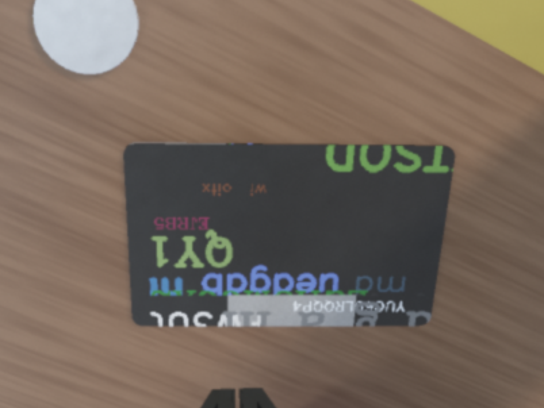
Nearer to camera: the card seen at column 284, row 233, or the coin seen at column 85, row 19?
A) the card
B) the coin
B)
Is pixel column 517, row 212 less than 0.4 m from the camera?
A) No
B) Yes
B)
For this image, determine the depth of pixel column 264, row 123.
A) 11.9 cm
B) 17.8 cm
B)
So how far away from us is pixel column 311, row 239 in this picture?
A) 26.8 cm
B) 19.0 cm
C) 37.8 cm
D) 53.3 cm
B)
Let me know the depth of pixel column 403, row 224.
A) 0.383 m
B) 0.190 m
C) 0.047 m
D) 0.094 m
B)
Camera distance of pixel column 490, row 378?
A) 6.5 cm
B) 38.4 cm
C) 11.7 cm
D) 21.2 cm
D)
